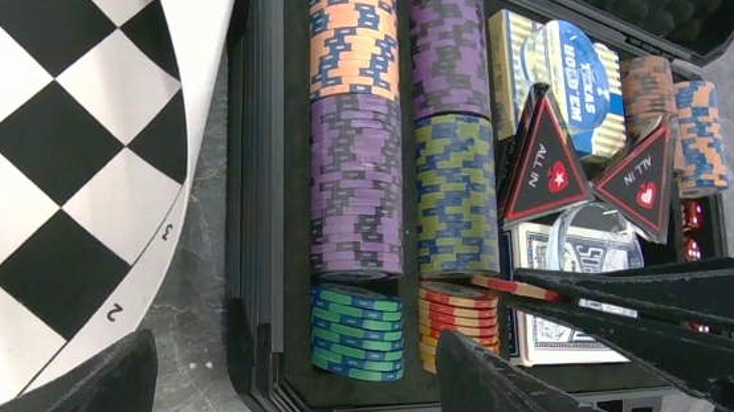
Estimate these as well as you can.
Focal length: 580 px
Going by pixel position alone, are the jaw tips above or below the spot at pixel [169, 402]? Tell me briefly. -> In the picture, the jaw tips are above the spot at pixel [169, 402].
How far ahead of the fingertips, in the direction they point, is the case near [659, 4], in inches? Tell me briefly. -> 10.9 inches along the approach axis.
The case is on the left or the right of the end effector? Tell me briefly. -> Confirmed: right.
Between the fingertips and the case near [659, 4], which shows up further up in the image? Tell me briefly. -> The case near [659, 4] is further up in the image.
